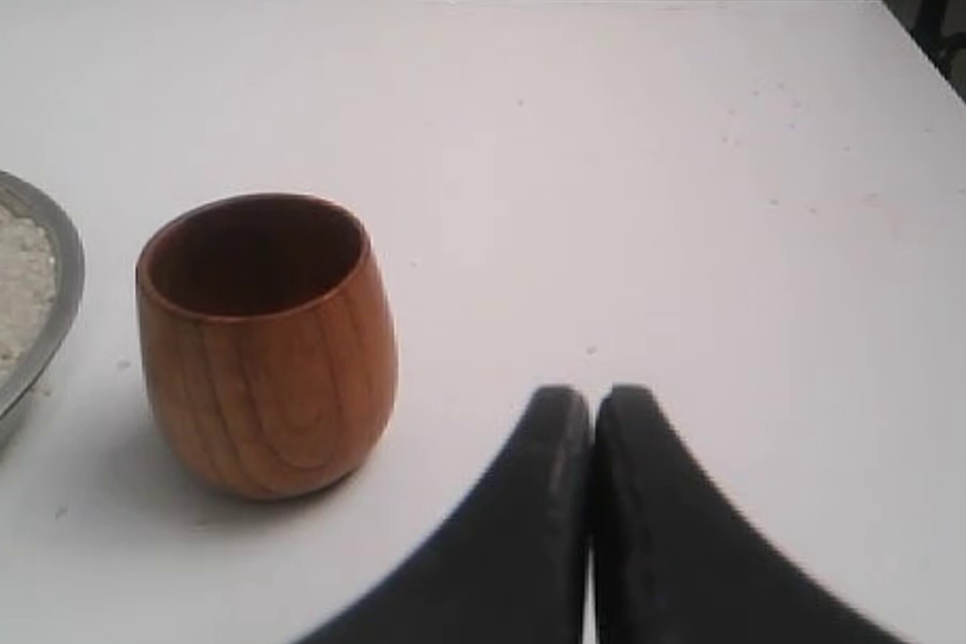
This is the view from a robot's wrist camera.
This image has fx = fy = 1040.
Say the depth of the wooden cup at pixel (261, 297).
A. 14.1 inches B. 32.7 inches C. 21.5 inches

A

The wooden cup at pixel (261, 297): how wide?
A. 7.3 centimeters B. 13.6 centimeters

A

